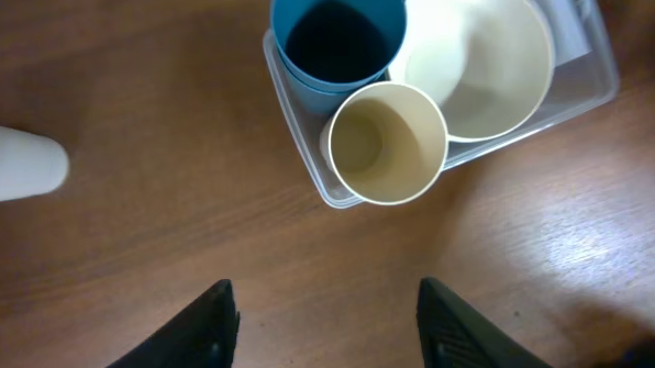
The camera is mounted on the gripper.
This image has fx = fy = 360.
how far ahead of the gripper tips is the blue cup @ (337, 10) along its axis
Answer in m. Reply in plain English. The forward offset of the blue cup @ (337, 10) from the gripper's fingertips along the approach axis is 0.260 meters.
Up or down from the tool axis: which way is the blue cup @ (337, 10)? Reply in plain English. To aim directly at the blue cup @ (337, 10), the end effector must shift, in its own frame, up.
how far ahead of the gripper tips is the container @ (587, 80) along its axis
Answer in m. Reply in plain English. The forward offset of the container @ (587, 80) from the gripper's fingertips along the approach axis is 0.304 meters.
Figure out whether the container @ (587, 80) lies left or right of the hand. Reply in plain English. Compared with the jaws, the container @ (587, 80) is off to the right.
